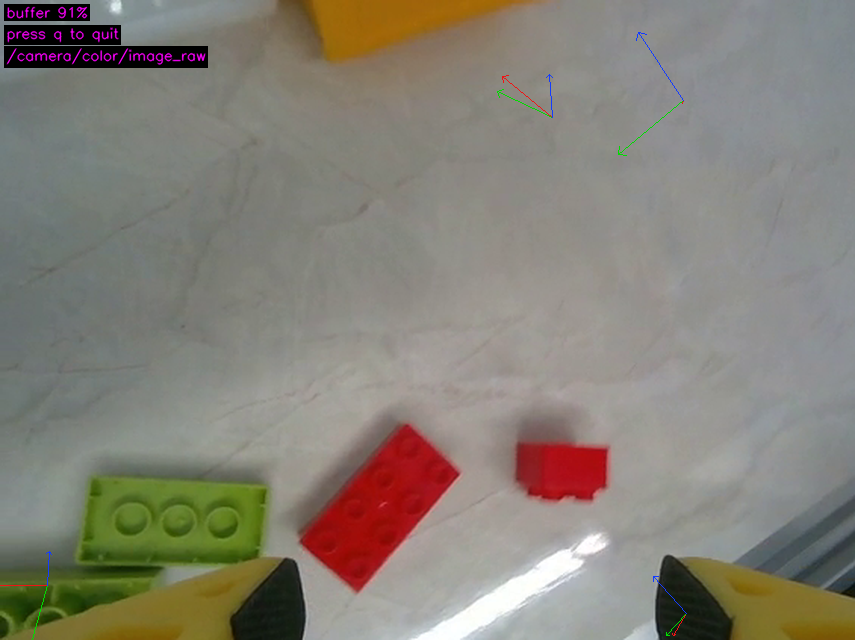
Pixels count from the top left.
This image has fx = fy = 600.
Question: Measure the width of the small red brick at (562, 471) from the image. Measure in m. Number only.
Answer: 0.025

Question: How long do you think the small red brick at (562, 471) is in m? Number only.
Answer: 0.041

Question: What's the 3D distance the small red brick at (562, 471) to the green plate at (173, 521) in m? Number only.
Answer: 0.155

